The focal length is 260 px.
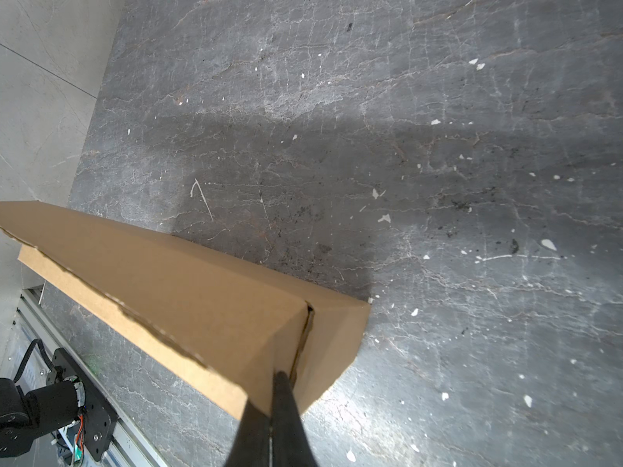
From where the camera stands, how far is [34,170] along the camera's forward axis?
46.9 centimetres

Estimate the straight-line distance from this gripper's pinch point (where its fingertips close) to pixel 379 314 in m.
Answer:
0.175

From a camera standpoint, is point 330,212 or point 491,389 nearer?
point 491,389

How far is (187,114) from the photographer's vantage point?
37.2 cm

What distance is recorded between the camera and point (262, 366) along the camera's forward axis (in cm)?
7.9

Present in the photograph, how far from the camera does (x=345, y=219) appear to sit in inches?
10.65

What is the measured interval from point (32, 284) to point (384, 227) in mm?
761

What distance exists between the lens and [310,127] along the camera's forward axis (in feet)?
0.974

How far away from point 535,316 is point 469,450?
106mm

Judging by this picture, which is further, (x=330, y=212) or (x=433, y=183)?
(x=330, y=212)

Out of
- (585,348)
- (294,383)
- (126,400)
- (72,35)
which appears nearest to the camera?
(294,383)

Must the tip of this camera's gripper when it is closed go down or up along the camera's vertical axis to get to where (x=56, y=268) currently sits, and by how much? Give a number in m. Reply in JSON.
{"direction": "up", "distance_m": 0.035}

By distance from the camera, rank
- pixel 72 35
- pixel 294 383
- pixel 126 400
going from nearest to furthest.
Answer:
pixel 294 383 → pixel 126 400 → pixel 72 35

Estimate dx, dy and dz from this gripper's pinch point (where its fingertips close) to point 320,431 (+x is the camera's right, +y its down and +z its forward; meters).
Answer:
(0.022, 0.126, 0.160)

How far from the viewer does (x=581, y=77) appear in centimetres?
22.5

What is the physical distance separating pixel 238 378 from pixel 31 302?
71.9cm

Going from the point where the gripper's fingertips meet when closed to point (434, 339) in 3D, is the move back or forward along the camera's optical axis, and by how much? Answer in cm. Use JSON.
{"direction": "forward", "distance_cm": 14.0}

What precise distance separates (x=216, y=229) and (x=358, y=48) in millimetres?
251

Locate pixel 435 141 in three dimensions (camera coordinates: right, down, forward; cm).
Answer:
(10.7, -7.6, 25.2)

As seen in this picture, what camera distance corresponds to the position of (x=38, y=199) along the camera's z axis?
48.7 cm

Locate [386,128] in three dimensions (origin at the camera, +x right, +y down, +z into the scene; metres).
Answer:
(0.070, -0.095, 0.268)

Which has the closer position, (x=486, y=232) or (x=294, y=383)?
(x=294, y=383)

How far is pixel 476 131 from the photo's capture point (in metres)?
0.243

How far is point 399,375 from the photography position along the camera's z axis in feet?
0.781

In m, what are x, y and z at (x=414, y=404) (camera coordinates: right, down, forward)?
(0.083, 0.133, 0.232)

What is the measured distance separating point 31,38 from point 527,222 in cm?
79.0

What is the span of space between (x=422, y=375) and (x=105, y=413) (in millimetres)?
435
